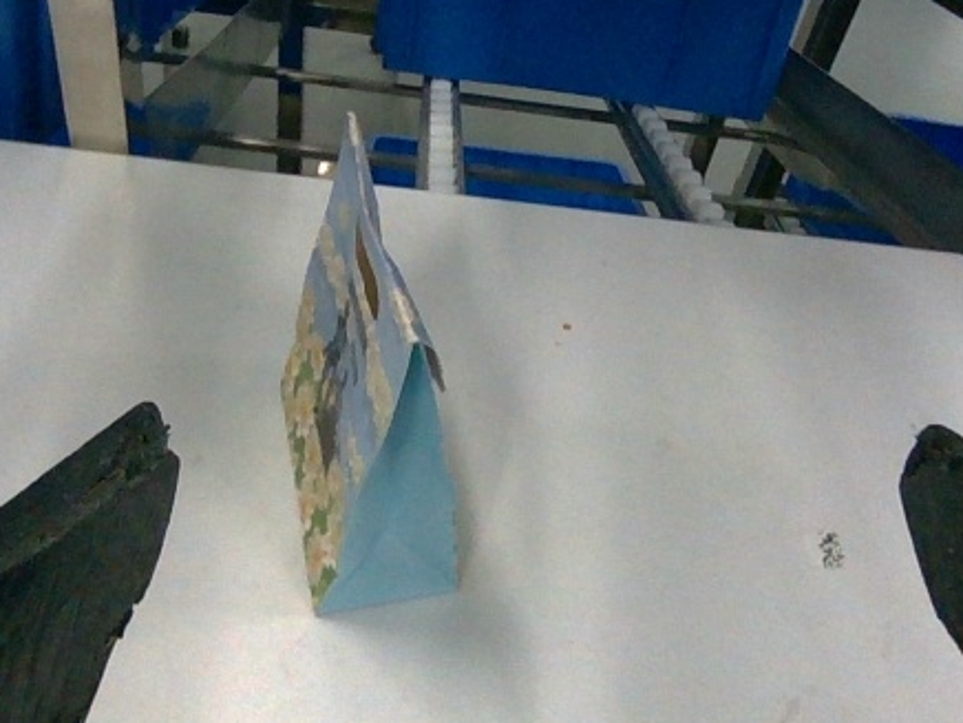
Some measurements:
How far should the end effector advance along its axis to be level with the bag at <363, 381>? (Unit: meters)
0.163 meters
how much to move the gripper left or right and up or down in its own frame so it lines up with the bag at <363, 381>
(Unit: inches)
left 1.8 inches, then down 5.0 inches
